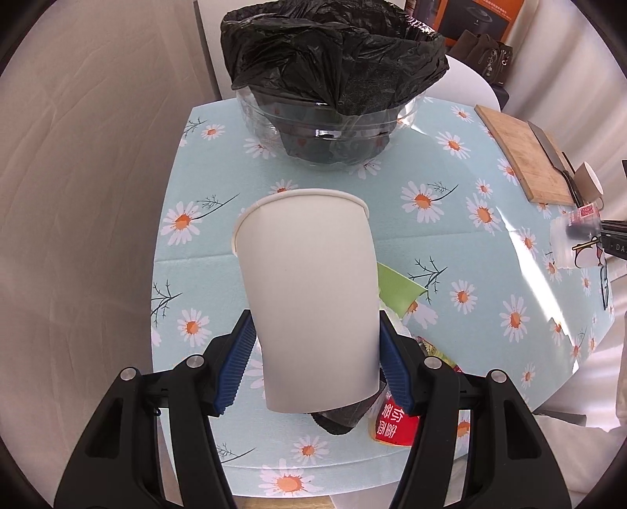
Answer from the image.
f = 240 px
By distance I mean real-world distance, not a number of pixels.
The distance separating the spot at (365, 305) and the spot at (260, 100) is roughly 212 mm.
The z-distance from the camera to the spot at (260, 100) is 197 mm.
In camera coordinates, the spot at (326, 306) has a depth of 91 mm.
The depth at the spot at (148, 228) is 518 mm.
